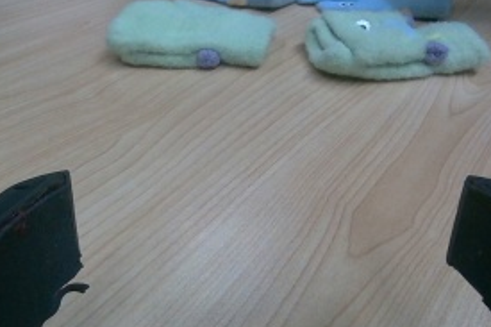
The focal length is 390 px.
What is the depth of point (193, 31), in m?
0.27
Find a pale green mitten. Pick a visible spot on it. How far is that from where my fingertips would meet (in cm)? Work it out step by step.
Where the fingertips would meet: at (259, 201), depth: about 11.4 cm
Pale green mitten: at (365, 45), depth: about 24.1 cm
Forward = object depth - fingertip depth = 24.1 - 11.4 = 12.7 cm
Right of the fingertips: about 7.7 cm
Down from the fingertips: about -8.9 cm
Total distance = sqrt(forward^2 + right^2 + down^2) = sqrt(12.7^2 + 7.7^2 + (-8.9)^2) = 17.3 cm
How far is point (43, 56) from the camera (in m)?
0.28
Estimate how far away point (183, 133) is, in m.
0.21
